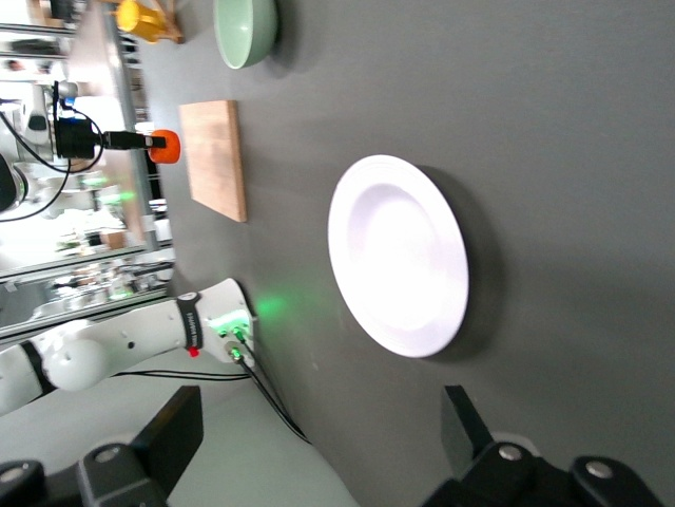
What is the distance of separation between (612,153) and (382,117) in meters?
0.236

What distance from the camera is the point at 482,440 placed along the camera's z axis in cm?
11.3

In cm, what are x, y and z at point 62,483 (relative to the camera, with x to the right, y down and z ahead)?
(-7.1, 5.9, 10.4)

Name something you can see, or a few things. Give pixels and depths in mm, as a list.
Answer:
- plate (400,254): 453 mm

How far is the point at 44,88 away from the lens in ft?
1.980

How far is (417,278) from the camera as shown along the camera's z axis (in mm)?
436

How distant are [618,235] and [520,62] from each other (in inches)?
5.75

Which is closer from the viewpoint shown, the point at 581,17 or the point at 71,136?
the point at 581,17

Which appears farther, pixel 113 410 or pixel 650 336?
pixel 113 410

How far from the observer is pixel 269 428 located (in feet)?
2.788

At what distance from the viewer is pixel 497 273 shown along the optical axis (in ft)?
1.194

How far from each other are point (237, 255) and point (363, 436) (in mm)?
480

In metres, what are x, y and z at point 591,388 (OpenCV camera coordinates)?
(0.195, 0.103, 0.314)

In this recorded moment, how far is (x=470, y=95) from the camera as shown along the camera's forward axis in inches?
13.77

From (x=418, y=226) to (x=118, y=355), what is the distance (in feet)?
2.145

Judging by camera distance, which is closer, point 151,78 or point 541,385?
point 541,385

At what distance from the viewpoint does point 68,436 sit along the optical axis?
0.852m

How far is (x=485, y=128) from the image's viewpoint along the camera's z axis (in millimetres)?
345
